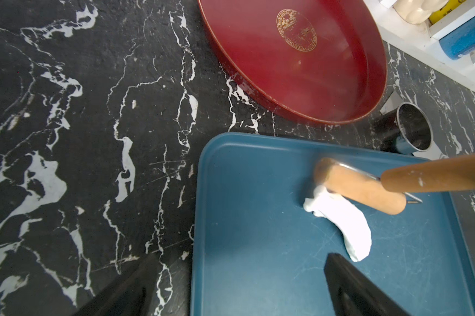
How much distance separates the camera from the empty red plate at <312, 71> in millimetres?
262 millimetres.
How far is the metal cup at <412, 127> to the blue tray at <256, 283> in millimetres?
311 millimetres.
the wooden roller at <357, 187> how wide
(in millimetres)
28 millimetres.
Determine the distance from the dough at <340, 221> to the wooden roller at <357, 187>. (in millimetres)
39 millimetres.
